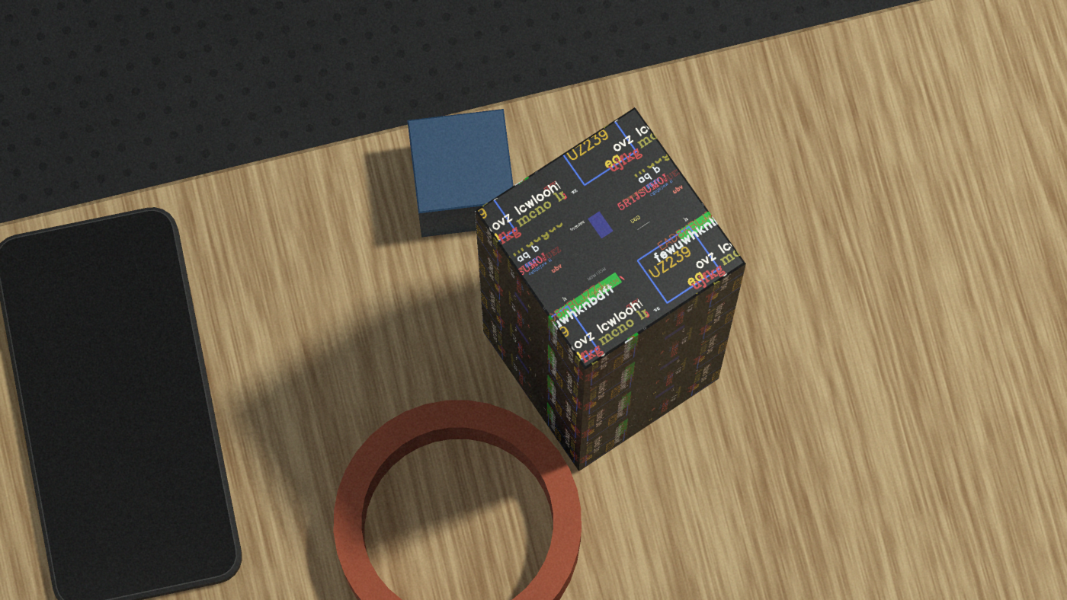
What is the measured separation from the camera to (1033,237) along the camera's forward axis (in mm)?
1426

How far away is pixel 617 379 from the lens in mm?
1273

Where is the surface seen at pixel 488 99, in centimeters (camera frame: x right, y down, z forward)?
(-2.8, -12.5, 217.0)

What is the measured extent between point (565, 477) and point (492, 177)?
4.88 inches

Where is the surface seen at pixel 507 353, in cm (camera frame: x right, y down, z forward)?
(-1.0, 2.1, 138.7)

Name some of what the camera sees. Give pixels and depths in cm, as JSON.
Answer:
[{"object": "phone", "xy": [117, 409], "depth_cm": 140.2}, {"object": "box", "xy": [607, 288], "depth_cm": 122.2}]

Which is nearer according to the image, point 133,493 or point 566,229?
point 566,229

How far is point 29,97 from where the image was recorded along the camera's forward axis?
217.1 cm

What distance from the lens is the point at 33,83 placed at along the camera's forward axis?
2173 mm

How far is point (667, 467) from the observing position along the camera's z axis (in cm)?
140.4

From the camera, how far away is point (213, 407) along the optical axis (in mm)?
1405

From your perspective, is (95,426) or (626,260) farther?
(95,426)

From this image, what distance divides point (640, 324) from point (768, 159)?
0.233m

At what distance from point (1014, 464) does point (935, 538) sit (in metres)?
0.045

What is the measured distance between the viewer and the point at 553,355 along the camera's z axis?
1.268 m

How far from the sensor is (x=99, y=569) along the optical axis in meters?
1.387
